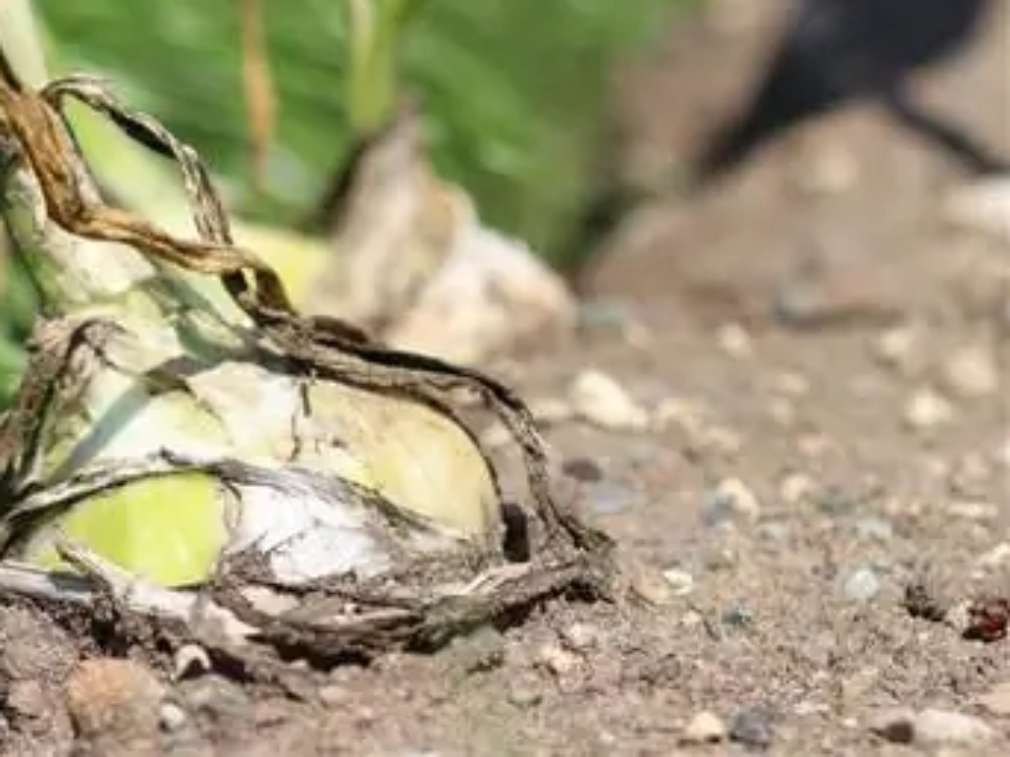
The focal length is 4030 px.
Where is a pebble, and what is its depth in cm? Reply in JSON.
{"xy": [931, 729], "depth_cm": 60.0}
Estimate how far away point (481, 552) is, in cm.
64.3
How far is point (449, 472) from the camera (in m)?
0.648
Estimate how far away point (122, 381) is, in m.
0.638
